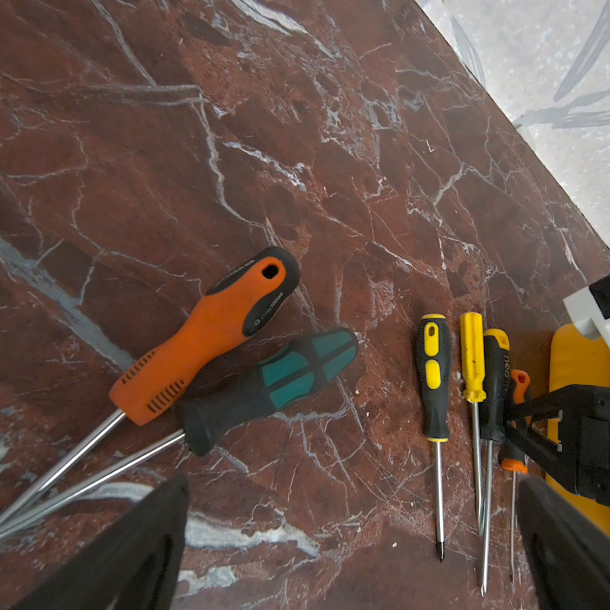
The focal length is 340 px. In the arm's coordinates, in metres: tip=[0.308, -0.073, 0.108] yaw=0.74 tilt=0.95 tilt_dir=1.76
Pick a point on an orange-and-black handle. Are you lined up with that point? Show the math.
Orange-and-black handle: pixel (238, 306)
Where the gripper would land, going straight down: (233, 461)
Error right in the picture ≈ -0.014 m
Error up in the picture ≈ 0.066 m
Picture right, in the arm's axes = (cos(yaw), sin(yaw)) = (cos(0.74), sin(0.74)) = (0.738, 0.674)
Picture up, in the arm's axes = (-sin(yaw), cos(yaw)) = (-0.674, 0.738)
Move = error right · picture right + error up · picture up = -0.014 · (0.738, 0.674) + 0.066 · (-0.674, 0.738) = (-0.055, 0.039) m
Goal = tip + move = (0.308, -0.073) + (-0.055, 0.039) = (0.253, -0.034) m
Length of the move = √((-0.055)² + 0.039²) = 0.067 m
Lined up (within 0.02 m)? 0.067 ≥ 0.02, so no
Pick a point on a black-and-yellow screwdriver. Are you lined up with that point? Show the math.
Black-and-yellow screwdriver: pixel (434, 346)
Where the gripper would land, going straight down: (233, 461)
Error right in the picture ≈ 0.127 m
Error up in the picture ≈ 0.064 m
Picture right, in the arm's axes = (cos(yaw), sin(yaw)) = (cos(0.74), sin(0.74)) = (0.738, 0.674)
Picture up, in the arm's axes = (-sin(yaw), cos(yaw)) = (-0.674, 0.738)
Move = error right · picture right + error up · picture up = 0.127 · (0.738, 0.674) + 0.064 · (-0.674, 0.738) = (0.051, 0.133) m
Goal = tip + move = (0.308, -0.073) + (0.051, 0.133) = (0.359, 0.060) m
Length of the move = √(0.051² + 0.133²) = 0.142 m
Lined up (within 0.02 m)? 0.142 ≥ 0.02, so no
